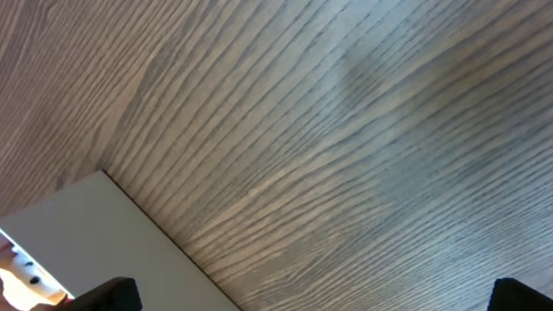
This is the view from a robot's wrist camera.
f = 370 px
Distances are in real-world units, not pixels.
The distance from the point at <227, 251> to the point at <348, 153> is 5 inches.
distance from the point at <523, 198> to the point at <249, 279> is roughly 9 inches
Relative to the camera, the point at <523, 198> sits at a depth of 9 inches.
